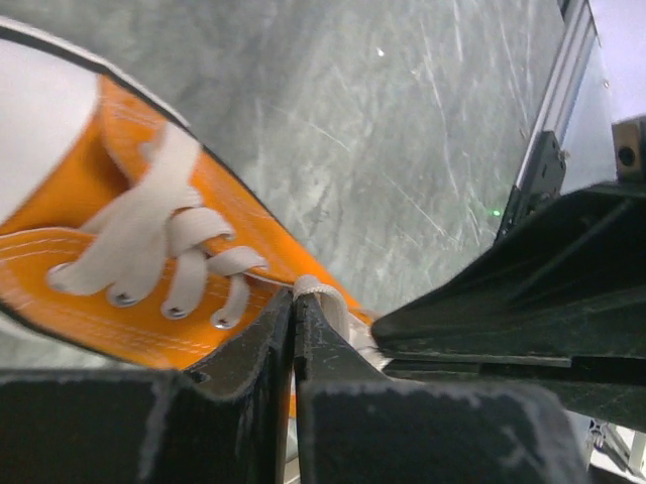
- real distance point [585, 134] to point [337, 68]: 0.44 meters
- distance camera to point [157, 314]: 0.14 meters
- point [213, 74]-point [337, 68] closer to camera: point [213, 74]
